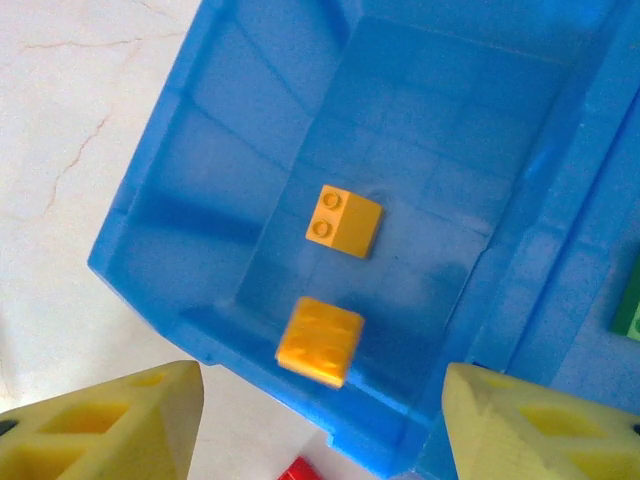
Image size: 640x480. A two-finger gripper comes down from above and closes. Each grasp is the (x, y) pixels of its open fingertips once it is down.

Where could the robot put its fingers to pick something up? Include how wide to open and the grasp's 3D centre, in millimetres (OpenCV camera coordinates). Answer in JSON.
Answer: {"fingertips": [[284, 318], [385, 352]], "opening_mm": 57, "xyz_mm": [8, 50, 206]}

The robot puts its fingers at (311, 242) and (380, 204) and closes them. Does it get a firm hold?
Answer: No

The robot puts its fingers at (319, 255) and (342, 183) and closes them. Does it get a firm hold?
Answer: Yes

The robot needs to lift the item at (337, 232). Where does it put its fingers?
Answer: [[311, 211], [390, 238]]

